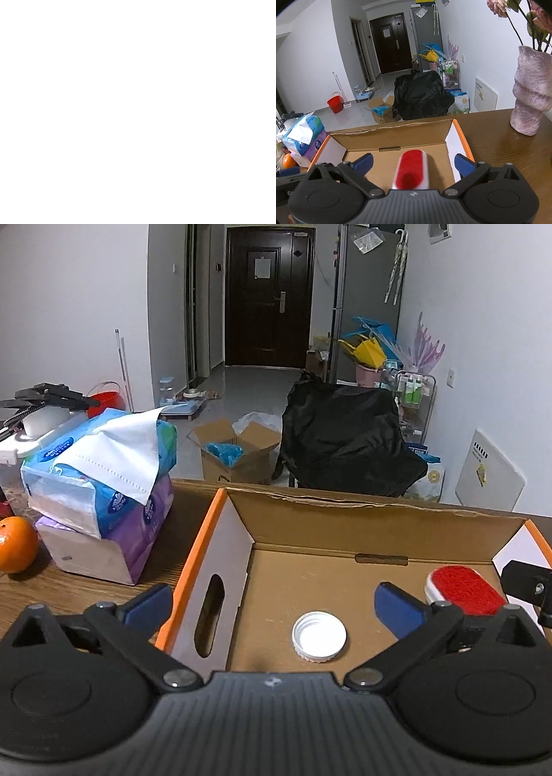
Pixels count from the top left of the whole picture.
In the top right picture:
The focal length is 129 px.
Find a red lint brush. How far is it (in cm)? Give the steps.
Pixel: (411, 170)
Endpoints: (395, 169), (428, 169)
Size in pixels = 428 − 395 = 33 px
Actual size ≈ 5.5 cm
Distance = focal length × actual size ÷ size in pixels = 129 × 5.5 ÷ 33 = 21.5 cm
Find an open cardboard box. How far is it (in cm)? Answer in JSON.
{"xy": [390, 136], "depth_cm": 29.5}
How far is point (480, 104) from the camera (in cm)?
112.0
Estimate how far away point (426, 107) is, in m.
1.249
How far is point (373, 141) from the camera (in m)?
0.306
